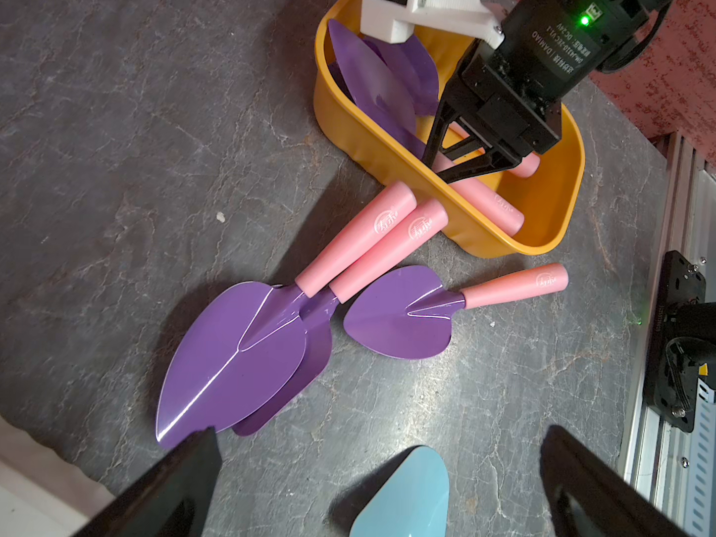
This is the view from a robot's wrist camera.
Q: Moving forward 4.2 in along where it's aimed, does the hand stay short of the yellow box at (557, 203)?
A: Yes.
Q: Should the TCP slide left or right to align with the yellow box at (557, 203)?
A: Right.
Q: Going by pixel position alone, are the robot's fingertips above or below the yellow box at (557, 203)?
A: Below.
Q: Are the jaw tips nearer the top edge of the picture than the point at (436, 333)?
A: No.
